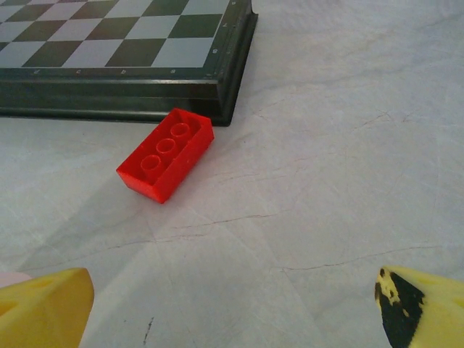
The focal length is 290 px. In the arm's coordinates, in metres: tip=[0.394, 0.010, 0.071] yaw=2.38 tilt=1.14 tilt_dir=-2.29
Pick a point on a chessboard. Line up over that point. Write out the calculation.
Chessboard: pixel (123, 51)
Going straight down, the gripper lands at: (245, 322)
Error right in the image ≈ -0.089 m
Error up in the image ≈ 0.192 m
Image right, in the arm's axes = (cos(yaw), sin(yaw)) = (cos(2.38), sin(2.38)) = (-0.724, 0.690)
Image up, in the arm's axes = (-sin(yaw), cos(yaw)) = (-0.690, -0.724)
Move = error right × image right + error up × image up = -0.089 × (-0.724, 0.690) + 0.192 × (-0.690, -0.724) = (-0.068, -0.200) m
New position = tip + move = (0.394, 0.010) + (-0.068, -0.200) = (0.326, -0.190) m
Length of the move = √((-0.068)² + (-0.200)²) = 0.211 m
Lined up before the move (within 0.02 m)? 0.211 ≥ 0.02, so no
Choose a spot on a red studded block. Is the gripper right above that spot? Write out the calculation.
Red studded block: pixel (167, 153)
Going straight down, the gripper lands at: (245, 322)
Error right in the image ≈ -0.043 m
Error up in the image ≈ 0.092 m
Image right, in the arm's axes = (cos(yaw), sin(yaw)) = (cos(2.38), sin(2.38)) = (-0.724, 0.690)
Image up, in the arm's axes = (-sin(yaw), cos(yaw)) = (-0.690, -0.724)
Move = error right × image right + error up × image up = -0.043 × (-0.724, 0.690) + 0.092 × (-0.690, -0.724) = (-0.032, -0.096) m
New position = tip + move = (0.394, 0.010) + (-0.032, -0.096) = (0.362, -0.086) m
Length of the move = √((-0.032)² + (-0.096)²) = 0.101 m
Lined up (within 0.02 m)? 0.101 ≥ 0.02, so no
